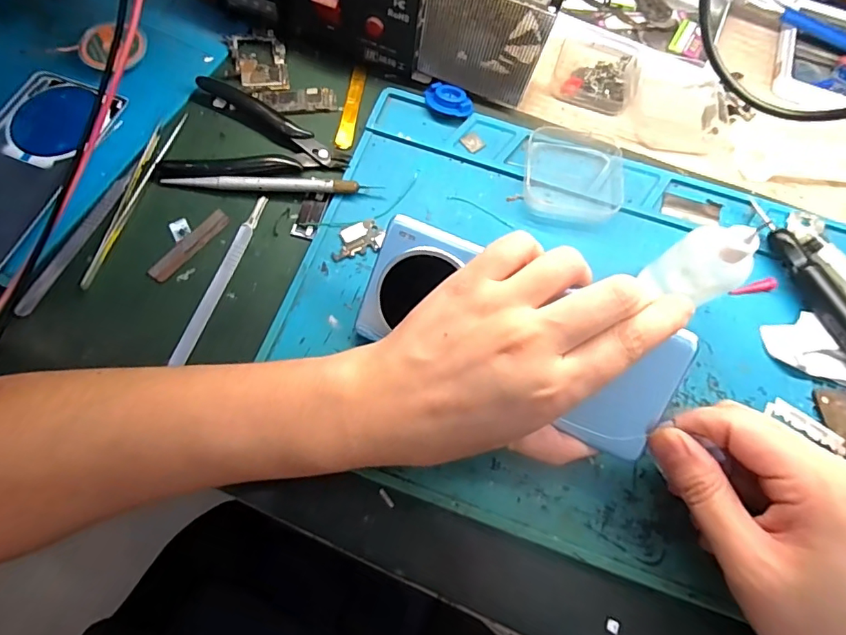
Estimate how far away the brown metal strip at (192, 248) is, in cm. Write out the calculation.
Edge pixels: (152, 279), (224, 213)
Actual span across the line of sight ≈ 6.3 cm
Apparent span = sqrt((224 - 152)^2 + (279 - 213)^2) = 98 px
Focal length ≈ 500 px
Distance = focal length * actual span / apparent span = 500 * 6.3 / 98 = 32.1 cm
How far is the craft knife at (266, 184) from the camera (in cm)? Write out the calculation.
Edge pixels: (159, 182), (375, 187)
Actual span across the line of sight ≈ 14.4 cm
Apparent span = sqrt((375 - 159)^2 + (187 - 182)^2) = 216 px
Distance = focal length * actual span / apparent span = 500 * 14.4 / 216 = 33.3 cm
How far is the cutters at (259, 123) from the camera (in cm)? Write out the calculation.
Edge pixels: (160, 168), (348, 163)
Actual span across the line of sight ≈ 13.0 cm
Apparent span = sqrt((348 - 160)^2 + (168 - 163)^2) = 188 px
Distance = focal length * actual span / apparent span = 500 * 13.0 / 188 = 34.6 cm
